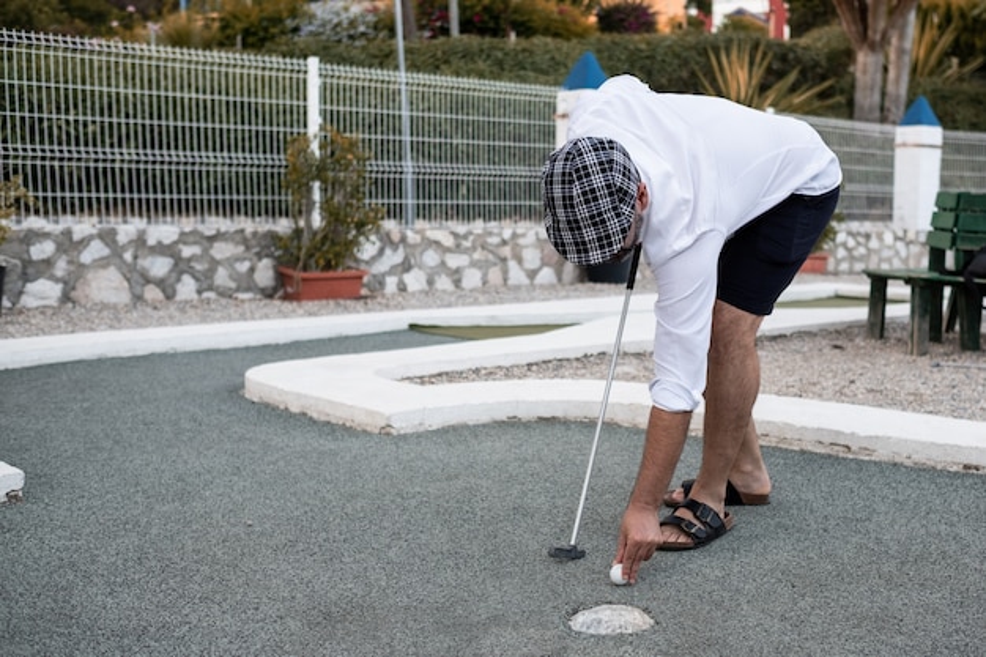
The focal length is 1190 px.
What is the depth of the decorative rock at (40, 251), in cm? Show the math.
Edge pixels: (28, 250), (56, 250)
Real span ≈ 21.2 cm
Span in pixels = 56 - 28 = 28 px
Depth = focal length × real span / span in pixels = 1190 × 21.2 / 28 = 901.0 cm
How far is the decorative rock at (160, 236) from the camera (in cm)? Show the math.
Edge pixels: (144, 236), (180, 233)
Real span ≈ 29.2 cm
Span in pixels = √((180 - 144)² + (236 - 233)²) = 36 px
Depth = focal length × real span / span in pixels = 1190 × 29.2 / 36 = 965.2 cm
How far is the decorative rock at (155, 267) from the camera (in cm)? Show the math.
Edge pixels: (137, 263), (172, 268)
Real span ≈ 29.4 cm
Span in pixels = √((172 - 137)² + (268 - 263)²) = 35 px
Depth = focal length × real span / span in pixels = 1190 × 29.4 / 35 = 999.6 cm
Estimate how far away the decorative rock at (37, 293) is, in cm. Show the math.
Edge pixels: (21, 294), (62, 291)
Real span ≈ 31.7 cm
Span in pixels = √((62 - 21)² + (294 - 291)²) = 41 px
Depth = focal length × real span / span in pixels = 1190 × 31.7 / 41 = 920.1 cm
